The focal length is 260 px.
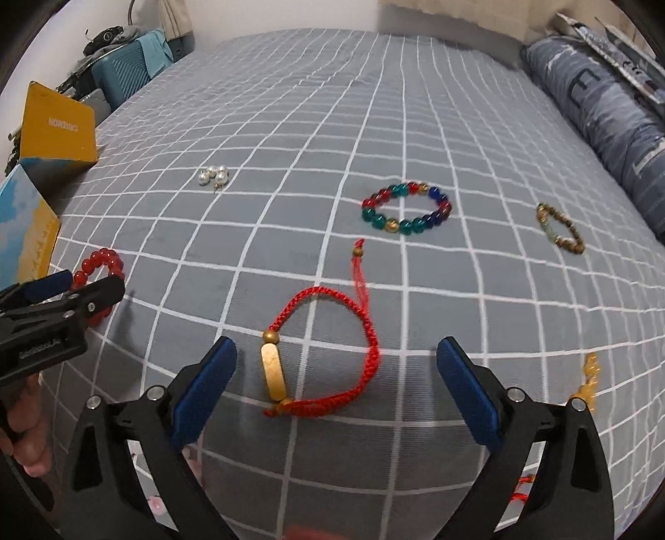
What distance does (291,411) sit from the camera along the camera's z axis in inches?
4.20

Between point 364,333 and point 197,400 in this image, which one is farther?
point 364,333

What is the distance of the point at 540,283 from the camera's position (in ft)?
0.48

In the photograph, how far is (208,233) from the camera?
168mm

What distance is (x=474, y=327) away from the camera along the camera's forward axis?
13.1 centimetres

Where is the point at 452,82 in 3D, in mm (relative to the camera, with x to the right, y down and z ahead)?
(277, -462, 456)

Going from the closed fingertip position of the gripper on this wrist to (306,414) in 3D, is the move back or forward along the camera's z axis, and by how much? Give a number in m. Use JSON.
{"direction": "back", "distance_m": 0.022}

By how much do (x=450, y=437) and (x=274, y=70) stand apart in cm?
70.5

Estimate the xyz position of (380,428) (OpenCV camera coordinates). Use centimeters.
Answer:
(2.0, 7.5, 10.5)

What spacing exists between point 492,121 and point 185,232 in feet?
1.59

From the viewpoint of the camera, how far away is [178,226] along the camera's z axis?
0.17 m

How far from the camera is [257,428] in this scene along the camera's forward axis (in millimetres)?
104

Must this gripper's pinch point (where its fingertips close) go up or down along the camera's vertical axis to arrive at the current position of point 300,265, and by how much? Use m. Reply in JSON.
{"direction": "up", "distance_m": 0.040}

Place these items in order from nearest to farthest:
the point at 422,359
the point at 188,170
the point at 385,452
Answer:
the point at 385,452 → the point at 422,359 → the point at 188,170

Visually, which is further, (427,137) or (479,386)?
(427,137)

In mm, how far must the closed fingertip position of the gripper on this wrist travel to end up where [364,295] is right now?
29

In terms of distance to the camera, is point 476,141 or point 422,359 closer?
point 422,359

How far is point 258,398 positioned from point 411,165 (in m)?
0.22

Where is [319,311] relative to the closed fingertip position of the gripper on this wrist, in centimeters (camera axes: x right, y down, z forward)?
(-1.2, -1.5, 0.8)

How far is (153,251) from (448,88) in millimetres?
603

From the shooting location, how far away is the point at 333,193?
0.19 meters

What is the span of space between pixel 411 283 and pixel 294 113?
11.04 inches

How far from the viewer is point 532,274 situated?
0.496 feet

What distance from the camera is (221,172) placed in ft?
0.67

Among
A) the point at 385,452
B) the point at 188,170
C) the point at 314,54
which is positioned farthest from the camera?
the point at 314,54

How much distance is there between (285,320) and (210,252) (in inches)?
2.93

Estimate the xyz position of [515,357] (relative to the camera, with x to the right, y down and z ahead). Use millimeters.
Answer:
(105, 51, 120)
